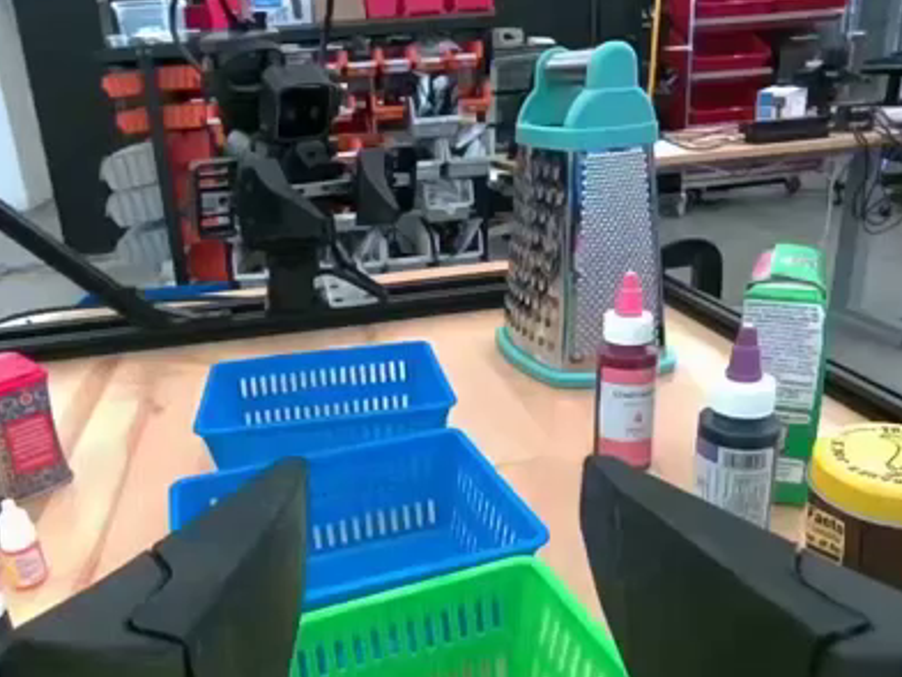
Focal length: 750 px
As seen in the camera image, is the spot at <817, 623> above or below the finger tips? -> Below.
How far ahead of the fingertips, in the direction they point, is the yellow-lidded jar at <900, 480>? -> 0.108 m.
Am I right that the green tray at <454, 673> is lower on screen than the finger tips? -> Yes.
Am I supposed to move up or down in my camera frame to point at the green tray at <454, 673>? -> Down.
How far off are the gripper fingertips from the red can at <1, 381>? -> 0.417 m.
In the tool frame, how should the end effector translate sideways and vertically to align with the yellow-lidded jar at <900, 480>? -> Right 0.155 m, then down 0.059 m.
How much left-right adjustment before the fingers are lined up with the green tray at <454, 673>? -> Right 0.021 m.
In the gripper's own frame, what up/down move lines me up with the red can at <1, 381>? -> Down 0.113 m.
